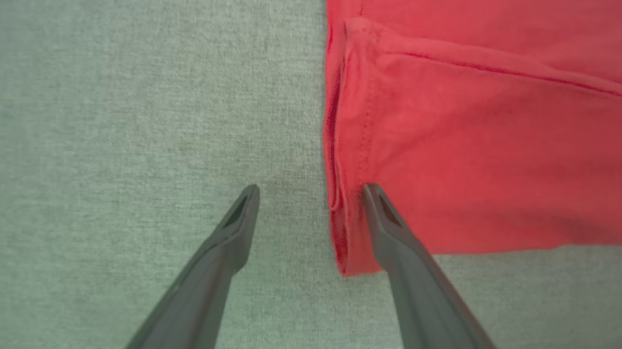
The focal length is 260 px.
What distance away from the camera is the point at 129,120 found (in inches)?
4.36

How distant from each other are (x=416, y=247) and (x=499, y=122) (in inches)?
3.59

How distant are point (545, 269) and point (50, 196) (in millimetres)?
229

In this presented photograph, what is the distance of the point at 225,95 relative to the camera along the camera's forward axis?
115mm

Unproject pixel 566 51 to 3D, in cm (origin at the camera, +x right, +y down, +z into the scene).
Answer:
(13.1, -6.4, 12.9)

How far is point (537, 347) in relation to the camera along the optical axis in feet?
0.378

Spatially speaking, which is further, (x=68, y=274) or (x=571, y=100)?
(x=571, y=100)

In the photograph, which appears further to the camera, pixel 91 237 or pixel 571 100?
pixel 571 100

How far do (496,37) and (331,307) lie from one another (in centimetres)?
15.4

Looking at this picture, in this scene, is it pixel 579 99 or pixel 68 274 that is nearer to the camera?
pixel 68 274

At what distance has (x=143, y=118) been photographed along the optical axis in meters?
0.111

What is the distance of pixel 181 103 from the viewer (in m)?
0.114

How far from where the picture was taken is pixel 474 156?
12.2 cm

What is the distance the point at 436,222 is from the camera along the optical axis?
11.7cm

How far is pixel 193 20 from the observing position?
120 mm

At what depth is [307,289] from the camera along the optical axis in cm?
10.6

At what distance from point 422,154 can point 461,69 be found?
4.5cm

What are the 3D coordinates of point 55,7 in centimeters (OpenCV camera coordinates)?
(-12.5, -8.2, 11.9)

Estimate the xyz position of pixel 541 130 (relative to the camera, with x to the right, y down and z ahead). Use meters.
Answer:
(0.113, -0.022, 0.124)

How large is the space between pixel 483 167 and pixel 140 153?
0.155 metres

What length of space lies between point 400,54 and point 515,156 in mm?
74
